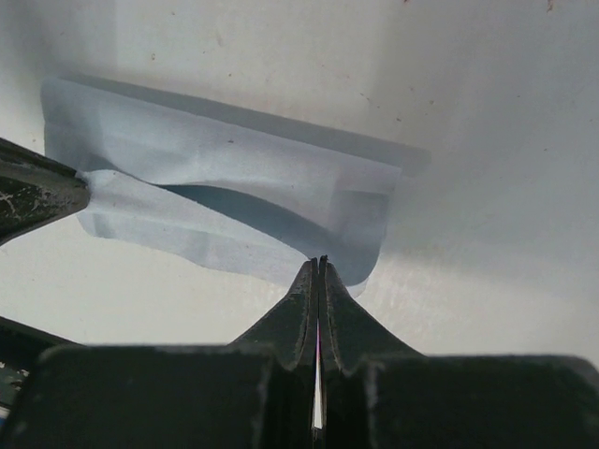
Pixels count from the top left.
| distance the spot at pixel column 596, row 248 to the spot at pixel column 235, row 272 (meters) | 0.139 |
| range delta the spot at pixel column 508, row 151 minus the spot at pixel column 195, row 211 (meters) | -0.038 |
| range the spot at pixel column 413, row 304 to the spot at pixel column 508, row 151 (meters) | 0.071 |
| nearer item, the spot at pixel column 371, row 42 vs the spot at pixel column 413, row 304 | spot at pixel column 371, row 42 |
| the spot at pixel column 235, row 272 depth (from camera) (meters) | 0.178 |
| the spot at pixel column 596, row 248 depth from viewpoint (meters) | 0.133 |
